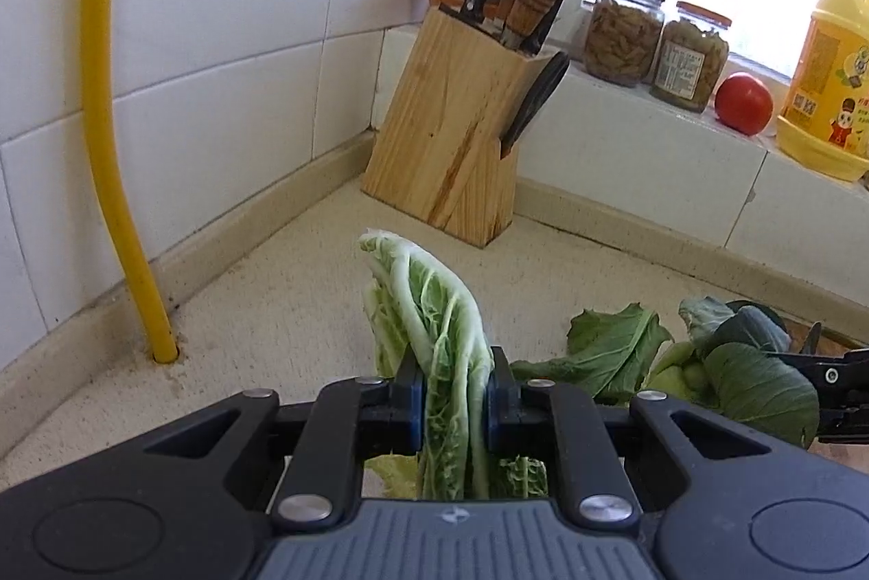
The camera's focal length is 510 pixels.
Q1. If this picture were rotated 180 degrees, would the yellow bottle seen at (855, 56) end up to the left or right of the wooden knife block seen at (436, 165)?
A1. left

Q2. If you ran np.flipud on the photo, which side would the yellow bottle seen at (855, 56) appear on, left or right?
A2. right

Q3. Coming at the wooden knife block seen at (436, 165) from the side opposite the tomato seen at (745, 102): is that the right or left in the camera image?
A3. left

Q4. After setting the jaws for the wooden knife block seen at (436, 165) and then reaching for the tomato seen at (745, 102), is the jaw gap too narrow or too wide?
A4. too wide

